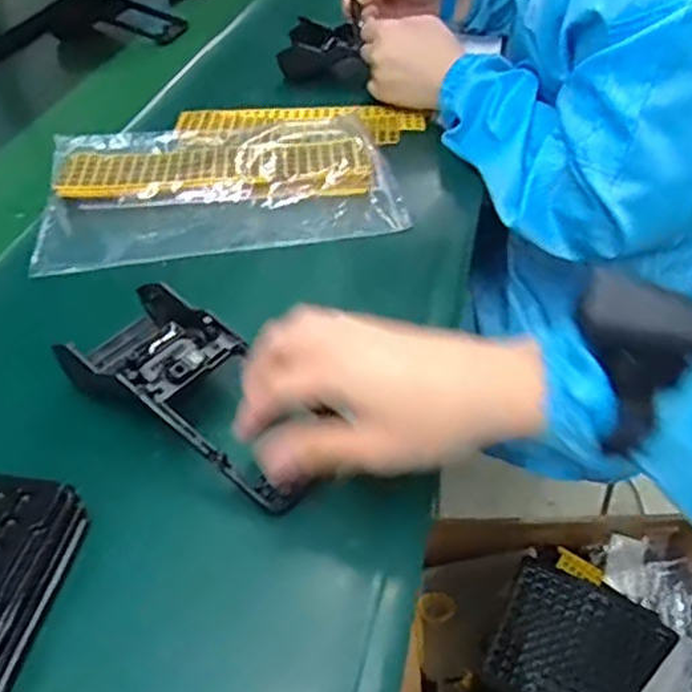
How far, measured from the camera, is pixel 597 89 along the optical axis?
1.806 ft

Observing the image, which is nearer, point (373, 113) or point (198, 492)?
point (198, 492)

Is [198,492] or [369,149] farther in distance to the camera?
[369,149]

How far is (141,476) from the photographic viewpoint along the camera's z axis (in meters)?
0.413

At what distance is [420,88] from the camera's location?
2.300 ft

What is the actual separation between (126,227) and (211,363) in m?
0.215

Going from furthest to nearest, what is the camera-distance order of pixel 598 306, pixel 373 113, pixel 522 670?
pixel 522 670
pixel 373 113
pixel 598 306

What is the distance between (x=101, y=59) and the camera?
3.446 ft

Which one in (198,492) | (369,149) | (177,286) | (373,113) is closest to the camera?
(198,492)

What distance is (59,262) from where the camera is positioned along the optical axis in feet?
1.866

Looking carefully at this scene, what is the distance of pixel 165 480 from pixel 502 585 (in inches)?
26.24

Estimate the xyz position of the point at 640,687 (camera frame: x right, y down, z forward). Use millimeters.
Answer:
(329, 381, 829)

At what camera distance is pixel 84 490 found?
16.36 inches

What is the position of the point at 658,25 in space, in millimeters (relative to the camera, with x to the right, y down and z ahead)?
(212, -218, 500)

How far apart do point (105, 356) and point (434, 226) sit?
27.2 cm

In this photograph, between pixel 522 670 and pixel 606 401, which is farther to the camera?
pixel 522 670

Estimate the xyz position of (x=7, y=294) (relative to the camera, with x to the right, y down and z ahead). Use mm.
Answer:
(-258, -39, 561)

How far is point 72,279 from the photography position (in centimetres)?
55.9

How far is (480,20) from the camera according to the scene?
877mm

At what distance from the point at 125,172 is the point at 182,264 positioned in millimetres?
135

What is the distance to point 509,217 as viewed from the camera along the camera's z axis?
2.070 ft

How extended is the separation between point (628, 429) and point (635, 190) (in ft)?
0.959

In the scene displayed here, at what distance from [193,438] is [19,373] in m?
0.210
